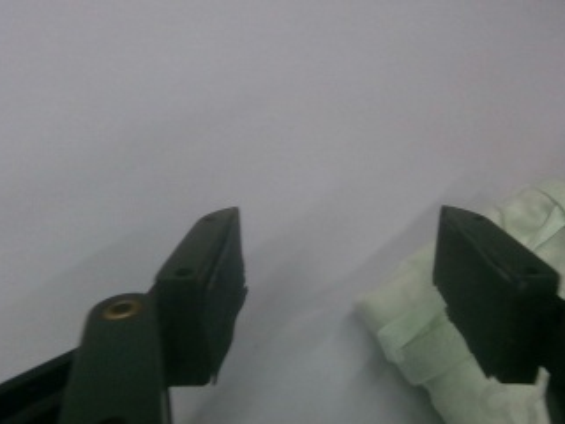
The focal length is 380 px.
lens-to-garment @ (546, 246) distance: 5.0 inches.
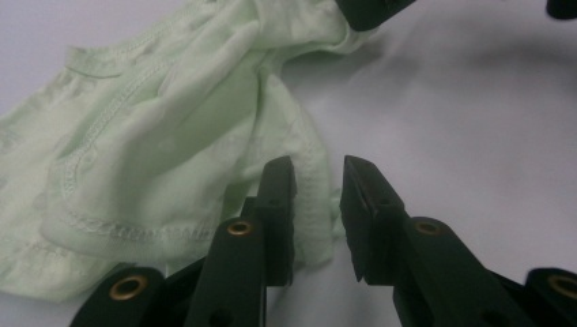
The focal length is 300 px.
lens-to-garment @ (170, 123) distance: 3.9 inches.
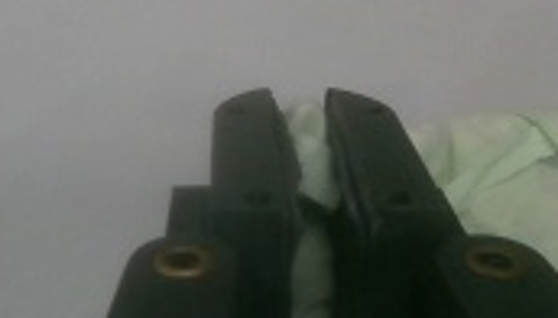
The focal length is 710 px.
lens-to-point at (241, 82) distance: 7.5 inches.
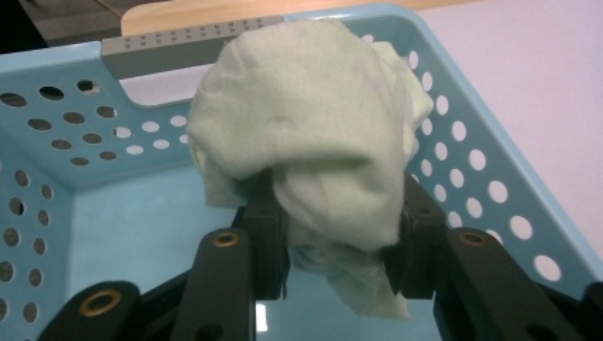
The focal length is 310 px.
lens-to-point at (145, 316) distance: 2.4 inches.
